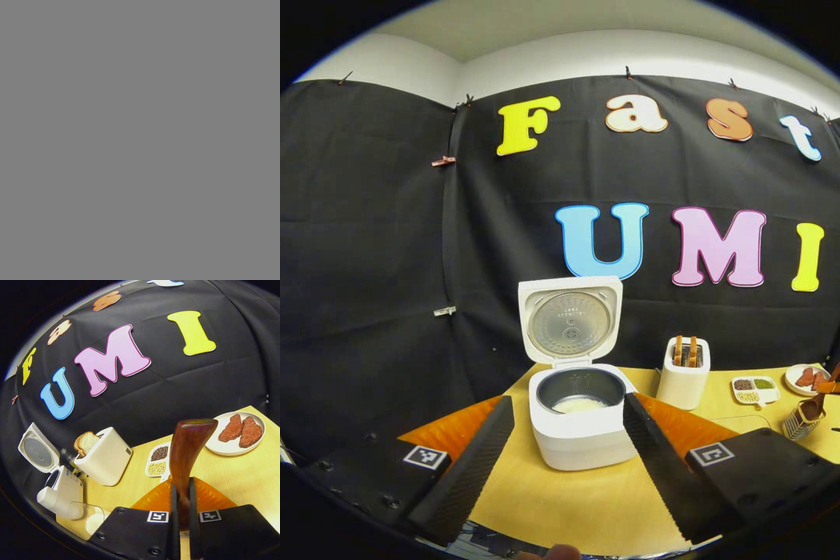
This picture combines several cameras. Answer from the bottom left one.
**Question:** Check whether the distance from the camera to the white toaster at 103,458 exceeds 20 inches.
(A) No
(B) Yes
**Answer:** (A)

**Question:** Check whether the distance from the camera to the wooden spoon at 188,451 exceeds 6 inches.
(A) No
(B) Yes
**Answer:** (A)

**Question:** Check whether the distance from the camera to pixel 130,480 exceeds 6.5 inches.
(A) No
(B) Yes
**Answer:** (B)

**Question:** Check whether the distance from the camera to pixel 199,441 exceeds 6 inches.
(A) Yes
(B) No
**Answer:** (B)

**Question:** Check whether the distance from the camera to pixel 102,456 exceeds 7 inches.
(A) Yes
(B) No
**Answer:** (A)

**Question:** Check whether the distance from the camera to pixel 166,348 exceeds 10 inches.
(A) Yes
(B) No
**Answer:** (A)

